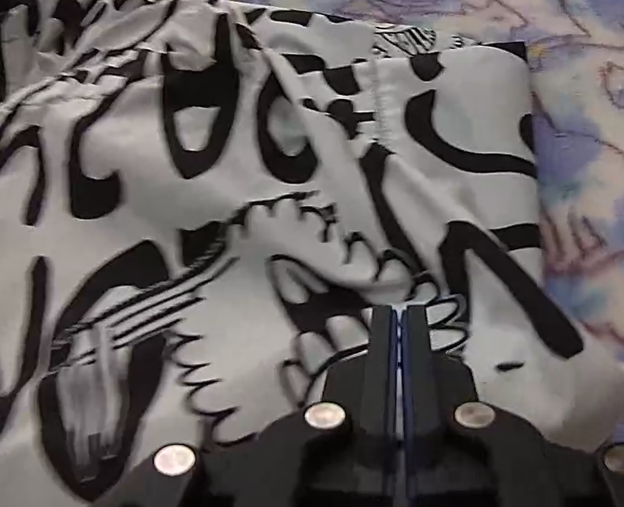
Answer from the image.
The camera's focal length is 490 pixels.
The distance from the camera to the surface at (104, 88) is 0.235m.
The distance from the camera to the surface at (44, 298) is 0.187m.
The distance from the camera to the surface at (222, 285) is 0.184m.
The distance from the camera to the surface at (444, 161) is 0.194m.
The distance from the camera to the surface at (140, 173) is 0.208m.
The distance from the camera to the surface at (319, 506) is 0.071m.
